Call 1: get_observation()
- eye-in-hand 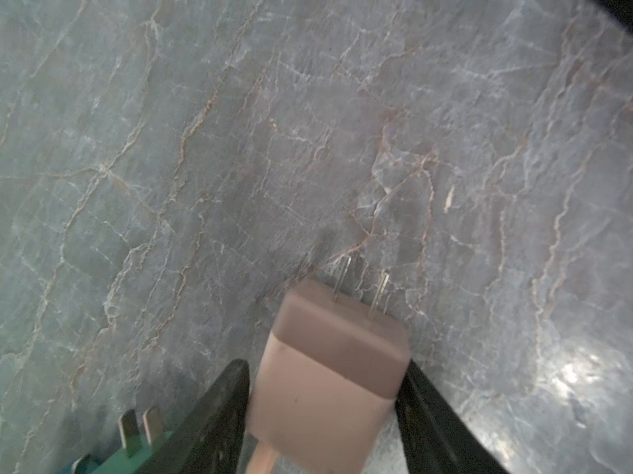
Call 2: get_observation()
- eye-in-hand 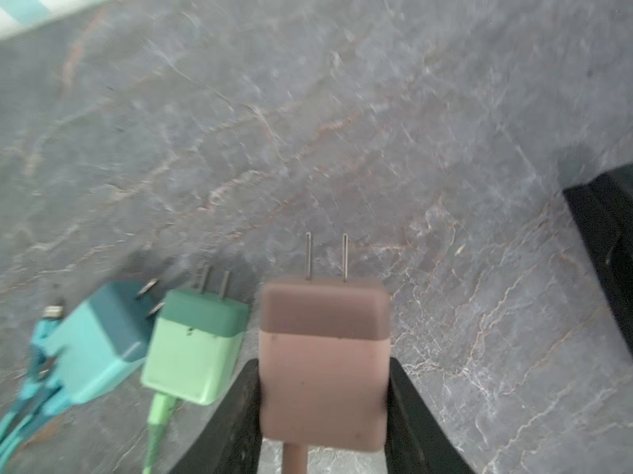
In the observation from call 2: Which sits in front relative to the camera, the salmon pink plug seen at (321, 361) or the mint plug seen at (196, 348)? The salmon pink plug
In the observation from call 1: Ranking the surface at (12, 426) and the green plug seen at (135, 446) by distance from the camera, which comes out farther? The surface at (12, 426)
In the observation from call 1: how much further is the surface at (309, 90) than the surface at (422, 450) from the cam Around 48 mm
